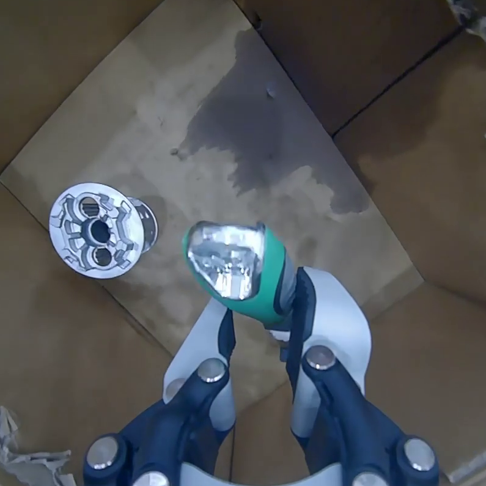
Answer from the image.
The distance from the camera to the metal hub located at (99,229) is 18.4 cm.
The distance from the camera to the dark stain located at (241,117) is 21.7 cm.
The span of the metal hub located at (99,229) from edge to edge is 5.8 cm.
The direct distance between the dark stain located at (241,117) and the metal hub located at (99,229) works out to 12.7 cm.
